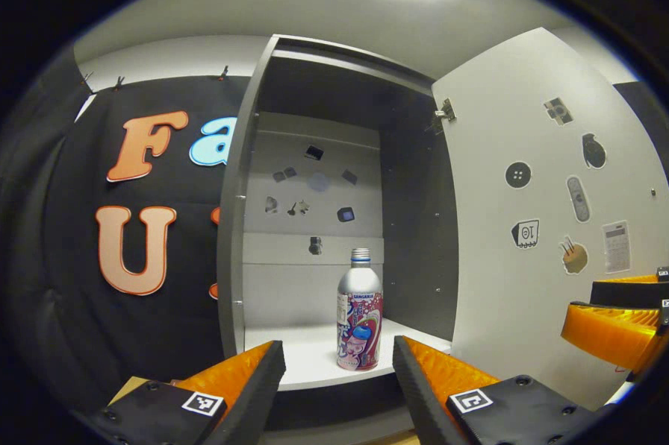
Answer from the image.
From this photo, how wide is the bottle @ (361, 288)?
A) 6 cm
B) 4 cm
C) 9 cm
A)
